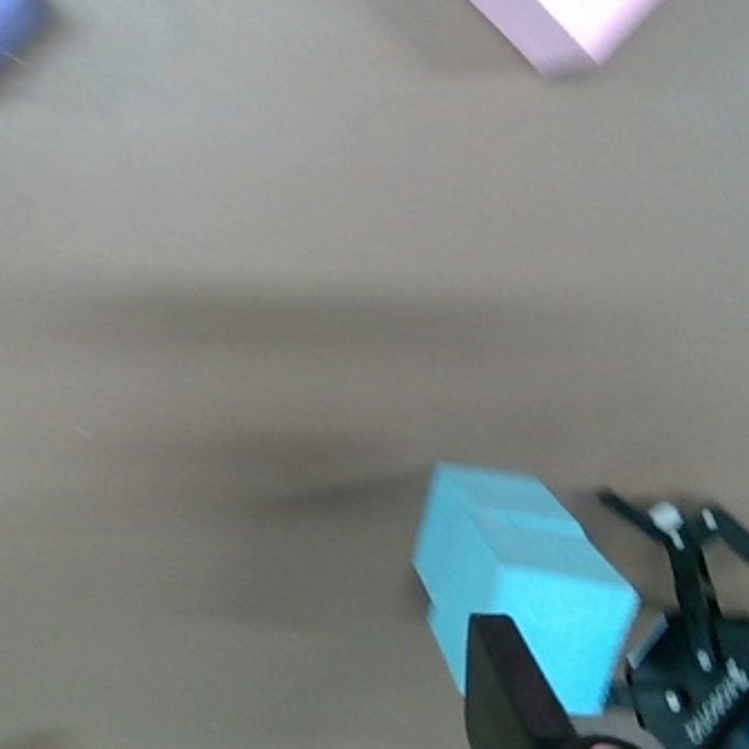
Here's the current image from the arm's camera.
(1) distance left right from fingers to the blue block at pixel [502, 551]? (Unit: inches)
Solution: Right 4.3 inches.
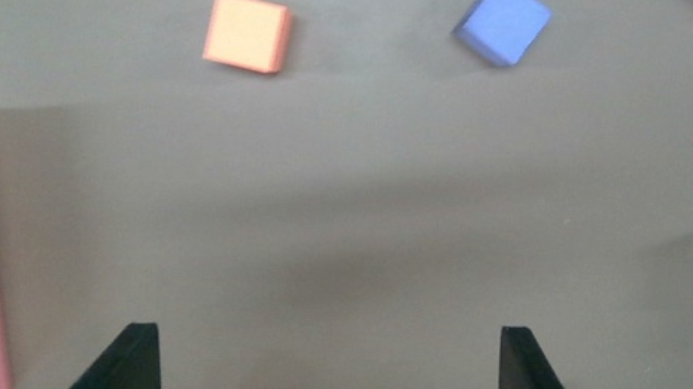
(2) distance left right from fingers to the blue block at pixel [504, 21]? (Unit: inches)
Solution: Right 5.2 inches.
